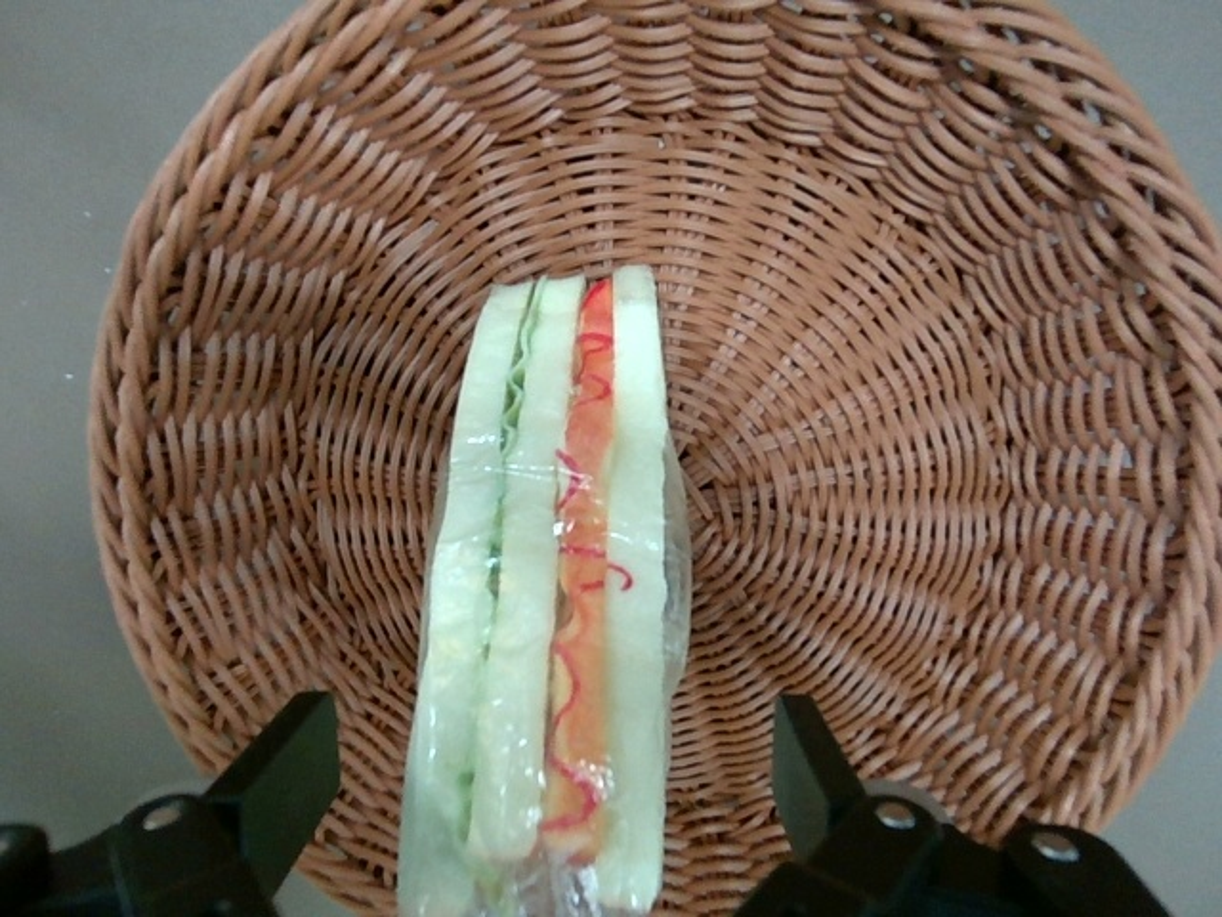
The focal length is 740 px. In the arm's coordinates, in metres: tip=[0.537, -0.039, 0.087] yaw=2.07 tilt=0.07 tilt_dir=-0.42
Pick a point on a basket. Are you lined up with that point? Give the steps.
Basket: pixel (927, 239)
Spot straight below the gripper: (561, 705)
Offset right in the image ≈ 0.097 m
Offset up in the image ≈ 0.104 m
Image right, in the arm's axes = (cos(yaw), sin(yaw)) = (cos(2.07), sin(2.07)) = (-0.479, 0.878)
Image up, in the arm's axes = (-sin(yaw), cos(yaw)) = (-0.878, -0.479)
Move = offset right × image right + offset up × image up = 0.097 × (-0.479, 0.878) + 0.104 × (-0.878, -0.479) = (-0.138, 0.035) m
Target = tip + move = (0.537, -0.039) + (-0.138, 0.035) = (0.399, -0.004) m
Distance to move = √((-0.138)² + 0.035²) = 0.142 m
Lined up (within 0.02 m)? 0.142 ≥ 0.02, so no
